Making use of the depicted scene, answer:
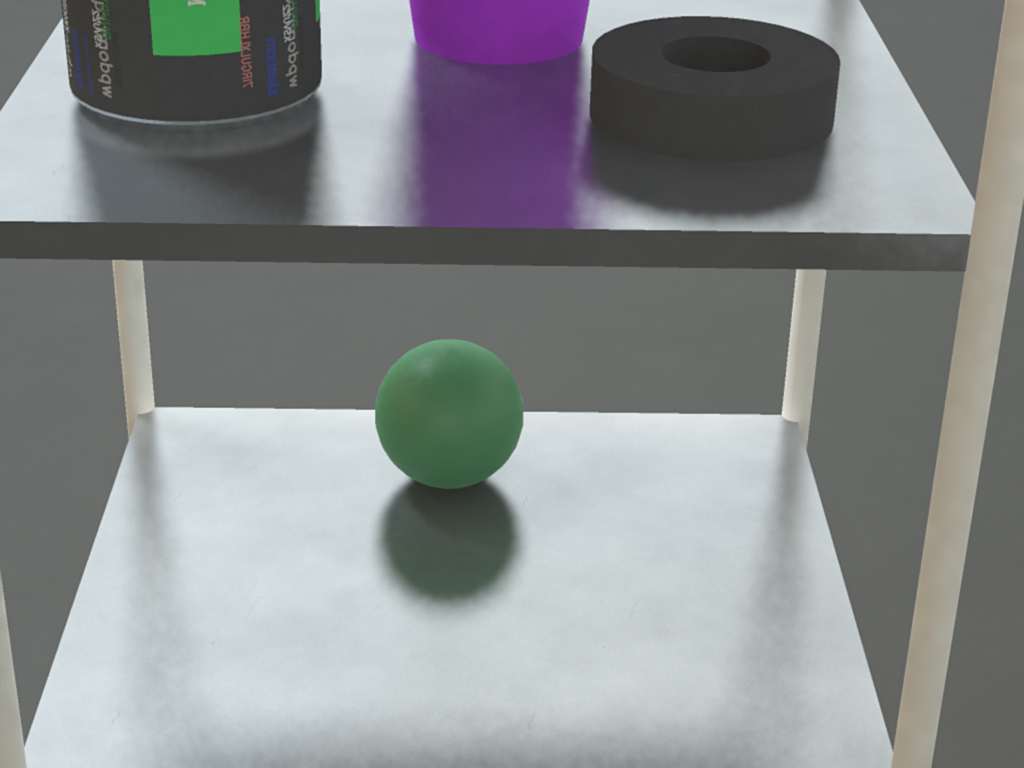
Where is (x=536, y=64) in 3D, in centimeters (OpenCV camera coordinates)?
(0.8, -10.0, 58.6)

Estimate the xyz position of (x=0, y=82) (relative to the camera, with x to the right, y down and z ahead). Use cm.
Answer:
(-46.2, -27.2, 168.3)

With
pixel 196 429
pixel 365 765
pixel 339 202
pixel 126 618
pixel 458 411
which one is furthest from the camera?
pixel 196 429

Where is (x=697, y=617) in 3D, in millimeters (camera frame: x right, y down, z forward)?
(64, 81, 645)

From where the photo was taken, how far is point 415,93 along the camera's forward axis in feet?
1.838

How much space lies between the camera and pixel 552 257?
18.83 inches

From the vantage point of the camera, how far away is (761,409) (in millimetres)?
1179

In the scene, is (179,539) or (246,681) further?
(179,539)

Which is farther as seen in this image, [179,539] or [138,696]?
[179,539]

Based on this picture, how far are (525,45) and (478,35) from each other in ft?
0.050

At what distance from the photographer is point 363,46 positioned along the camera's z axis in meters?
0.598

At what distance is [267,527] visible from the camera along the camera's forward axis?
0.690 m

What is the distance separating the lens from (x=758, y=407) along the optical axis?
1.181 meters

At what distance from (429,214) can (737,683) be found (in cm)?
21.7

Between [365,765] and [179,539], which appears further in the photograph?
[179,539]

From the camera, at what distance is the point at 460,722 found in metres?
0.593

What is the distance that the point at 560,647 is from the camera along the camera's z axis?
629mm

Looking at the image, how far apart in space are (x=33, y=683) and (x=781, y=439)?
15.92 inches

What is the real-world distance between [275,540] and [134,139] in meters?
0.204

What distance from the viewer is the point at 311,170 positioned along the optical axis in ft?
1.658

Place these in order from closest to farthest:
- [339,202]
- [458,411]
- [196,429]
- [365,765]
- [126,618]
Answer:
1. [339,202]
2. [365,765]
3. [126,618]
4. [458,411]
5. [196,429]

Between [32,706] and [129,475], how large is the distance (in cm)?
23.8

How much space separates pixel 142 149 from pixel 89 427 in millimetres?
653
